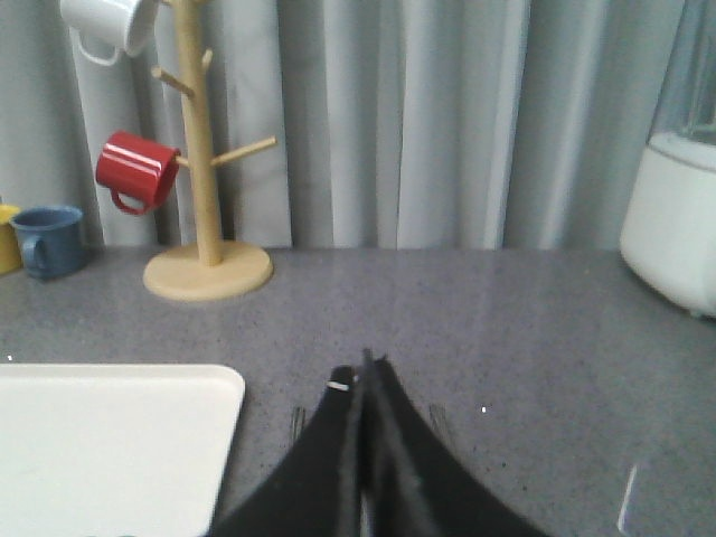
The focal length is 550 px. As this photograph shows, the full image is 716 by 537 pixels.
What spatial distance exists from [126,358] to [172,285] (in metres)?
0.125

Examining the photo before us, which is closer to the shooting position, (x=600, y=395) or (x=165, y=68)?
(x=600, y=395)

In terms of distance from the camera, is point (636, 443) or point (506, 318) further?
point (506, 318)

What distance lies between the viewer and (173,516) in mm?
355

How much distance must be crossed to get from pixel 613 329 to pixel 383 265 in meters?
0.273

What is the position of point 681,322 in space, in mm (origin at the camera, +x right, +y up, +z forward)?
(345, -71, 586)

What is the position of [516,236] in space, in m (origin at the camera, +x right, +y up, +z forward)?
(0.225, 0.026, 0.770)

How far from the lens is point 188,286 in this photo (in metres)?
0.616

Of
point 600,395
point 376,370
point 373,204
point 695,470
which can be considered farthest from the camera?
point 373,204

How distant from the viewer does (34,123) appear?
2.240 ft

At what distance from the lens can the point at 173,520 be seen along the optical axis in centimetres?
35.2

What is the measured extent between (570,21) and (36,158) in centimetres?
67.2

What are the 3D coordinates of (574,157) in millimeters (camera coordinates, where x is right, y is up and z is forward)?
(281, 126, 708)

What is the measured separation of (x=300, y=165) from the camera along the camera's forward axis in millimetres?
725

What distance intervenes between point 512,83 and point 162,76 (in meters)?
0.396

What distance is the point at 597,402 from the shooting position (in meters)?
0.467

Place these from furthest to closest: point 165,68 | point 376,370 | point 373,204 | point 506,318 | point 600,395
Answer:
point 373,204 → point 165,68 → point 506,318 → point 600,395 → point 376,370

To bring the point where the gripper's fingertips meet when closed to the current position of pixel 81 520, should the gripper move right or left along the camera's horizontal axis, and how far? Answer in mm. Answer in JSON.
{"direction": "left", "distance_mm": 175}

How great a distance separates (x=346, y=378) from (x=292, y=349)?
429 millimetres

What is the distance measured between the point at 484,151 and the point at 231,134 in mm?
325

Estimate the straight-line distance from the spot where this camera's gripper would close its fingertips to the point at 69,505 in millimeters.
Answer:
333

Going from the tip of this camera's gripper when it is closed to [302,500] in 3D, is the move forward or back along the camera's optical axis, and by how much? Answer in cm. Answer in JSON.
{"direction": "back", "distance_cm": 4.8}

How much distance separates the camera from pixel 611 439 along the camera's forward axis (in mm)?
427

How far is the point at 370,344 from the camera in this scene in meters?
0.539

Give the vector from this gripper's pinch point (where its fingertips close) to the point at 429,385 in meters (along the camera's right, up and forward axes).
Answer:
(0.062, -0.082, 0.366)

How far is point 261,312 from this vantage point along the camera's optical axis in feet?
1.935

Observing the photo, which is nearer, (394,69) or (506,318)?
(506,318)
